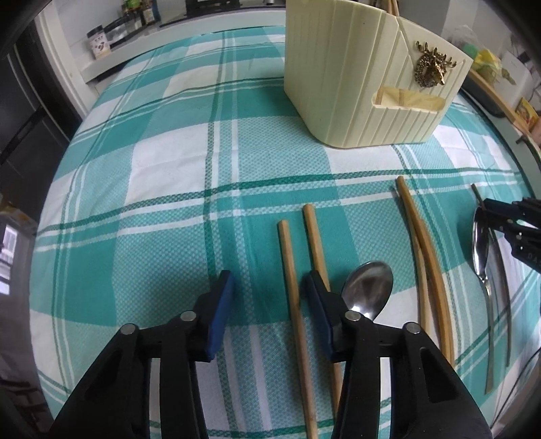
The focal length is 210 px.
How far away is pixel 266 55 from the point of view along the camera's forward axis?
258 mm

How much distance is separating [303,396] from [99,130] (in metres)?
0.364

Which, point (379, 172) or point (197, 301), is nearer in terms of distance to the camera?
point (197, 301)

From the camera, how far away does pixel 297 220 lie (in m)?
0.139

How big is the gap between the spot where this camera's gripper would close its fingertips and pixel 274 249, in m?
0.019

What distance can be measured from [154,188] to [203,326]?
0.125 m

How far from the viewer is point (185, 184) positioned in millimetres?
152

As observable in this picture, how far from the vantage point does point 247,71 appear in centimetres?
23.2

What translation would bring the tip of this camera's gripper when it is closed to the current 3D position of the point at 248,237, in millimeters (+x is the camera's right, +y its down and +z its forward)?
(-13, -26, 3)

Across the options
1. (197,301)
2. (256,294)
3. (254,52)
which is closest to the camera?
(197,301)

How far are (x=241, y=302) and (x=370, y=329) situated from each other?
0.247 feet

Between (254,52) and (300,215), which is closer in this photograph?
(300,215)

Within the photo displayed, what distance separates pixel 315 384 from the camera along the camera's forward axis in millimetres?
95

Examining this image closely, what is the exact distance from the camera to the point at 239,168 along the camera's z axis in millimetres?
158

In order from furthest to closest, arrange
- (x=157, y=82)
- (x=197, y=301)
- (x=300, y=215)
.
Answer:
(x=157, y=82) > (x=300, y=215) > (x=197, y=301)

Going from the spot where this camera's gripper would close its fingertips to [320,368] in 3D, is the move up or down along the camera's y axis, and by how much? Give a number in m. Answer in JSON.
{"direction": "down", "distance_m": 0.051}

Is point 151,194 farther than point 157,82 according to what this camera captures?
No

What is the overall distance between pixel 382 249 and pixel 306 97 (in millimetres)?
138

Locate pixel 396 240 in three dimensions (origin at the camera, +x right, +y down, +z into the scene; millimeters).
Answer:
(93, 12, 131)

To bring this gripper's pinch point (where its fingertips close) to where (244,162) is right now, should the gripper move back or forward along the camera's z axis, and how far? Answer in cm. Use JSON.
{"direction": "forward", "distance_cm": 2.9}

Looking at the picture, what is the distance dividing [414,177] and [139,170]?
25.1 cm

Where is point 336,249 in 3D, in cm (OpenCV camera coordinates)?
(4.4, 1.7, 13.0)

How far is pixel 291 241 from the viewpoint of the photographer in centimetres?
13.2

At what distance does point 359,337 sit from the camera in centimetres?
6.3

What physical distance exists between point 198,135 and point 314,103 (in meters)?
0.107

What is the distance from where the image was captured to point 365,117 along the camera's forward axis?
5.25 inches

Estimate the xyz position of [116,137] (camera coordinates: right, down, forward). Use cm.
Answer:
(-18.3, -10.4, 18.6)
